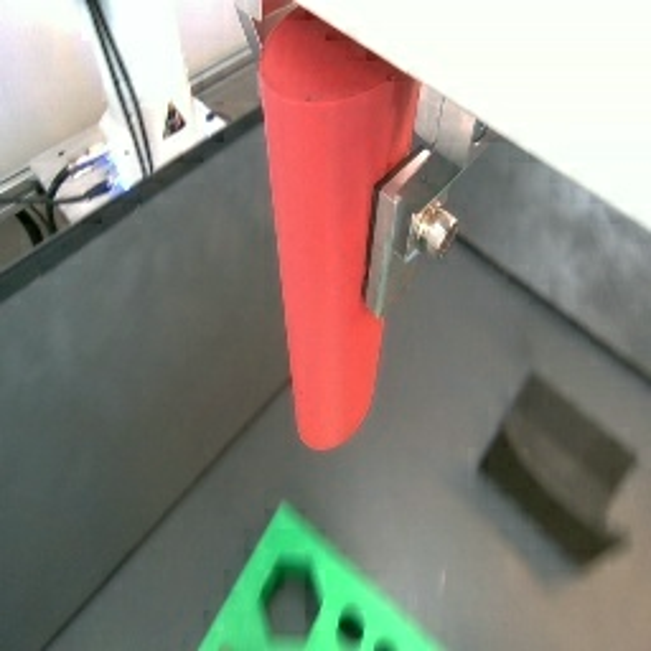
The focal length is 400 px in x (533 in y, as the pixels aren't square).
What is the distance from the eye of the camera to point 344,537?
1.323 feet

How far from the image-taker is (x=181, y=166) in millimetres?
422

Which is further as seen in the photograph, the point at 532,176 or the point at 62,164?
the point at 62,164

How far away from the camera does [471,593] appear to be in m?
0.379

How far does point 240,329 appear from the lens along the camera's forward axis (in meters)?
0.447

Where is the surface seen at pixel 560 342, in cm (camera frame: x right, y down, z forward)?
(32.0, 1.4, 52.1)

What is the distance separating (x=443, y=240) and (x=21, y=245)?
0.865 m

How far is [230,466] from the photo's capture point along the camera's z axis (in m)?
0.438

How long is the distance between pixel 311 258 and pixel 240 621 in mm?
281

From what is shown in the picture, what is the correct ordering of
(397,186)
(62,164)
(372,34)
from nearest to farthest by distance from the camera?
1. (372,34)
2. (397,186)
3. (62,164)

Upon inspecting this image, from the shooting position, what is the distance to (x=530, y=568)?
39.0 cm

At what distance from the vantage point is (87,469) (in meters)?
0.367

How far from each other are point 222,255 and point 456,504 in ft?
1.052

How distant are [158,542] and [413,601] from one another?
0.254m

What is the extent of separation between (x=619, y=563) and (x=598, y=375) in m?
0.176

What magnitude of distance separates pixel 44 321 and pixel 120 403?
8.5 centimetres

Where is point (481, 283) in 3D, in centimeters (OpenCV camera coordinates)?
(23.5, -4.8, 56.9)

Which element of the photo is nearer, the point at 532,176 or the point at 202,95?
the point at 532,176

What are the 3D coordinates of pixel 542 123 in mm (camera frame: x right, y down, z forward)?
(38, -26, 67)

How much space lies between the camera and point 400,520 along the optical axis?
0.412 meters

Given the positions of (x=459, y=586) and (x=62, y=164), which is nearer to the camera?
(x=459, y=586)

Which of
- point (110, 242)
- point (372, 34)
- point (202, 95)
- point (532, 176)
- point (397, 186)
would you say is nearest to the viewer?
point (372, 34)

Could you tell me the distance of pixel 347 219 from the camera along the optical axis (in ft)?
0.397
